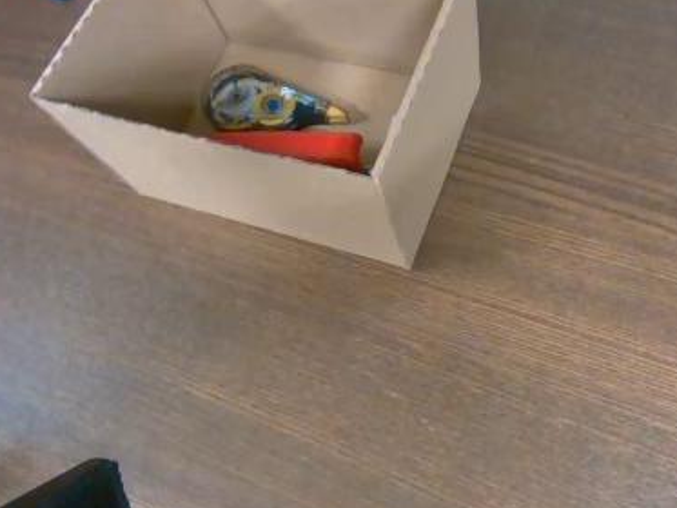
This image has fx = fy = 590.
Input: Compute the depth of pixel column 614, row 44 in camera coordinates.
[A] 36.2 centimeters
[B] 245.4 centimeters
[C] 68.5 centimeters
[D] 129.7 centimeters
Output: A
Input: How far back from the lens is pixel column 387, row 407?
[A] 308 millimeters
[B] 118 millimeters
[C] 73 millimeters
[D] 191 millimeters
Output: A
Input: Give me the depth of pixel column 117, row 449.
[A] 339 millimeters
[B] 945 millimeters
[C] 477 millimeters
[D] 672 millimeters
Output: A
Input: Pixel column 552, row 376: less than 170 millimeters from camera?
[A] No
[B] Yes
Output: A
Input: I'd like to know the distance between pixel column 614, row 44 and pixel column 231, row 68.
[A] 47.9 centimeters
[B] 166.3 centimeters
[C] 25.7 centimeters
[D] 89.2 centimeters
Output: C
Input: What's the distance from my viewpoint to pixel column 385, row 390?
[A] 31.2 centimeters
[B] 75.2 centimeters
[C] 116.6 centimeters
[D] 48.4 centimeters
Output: A
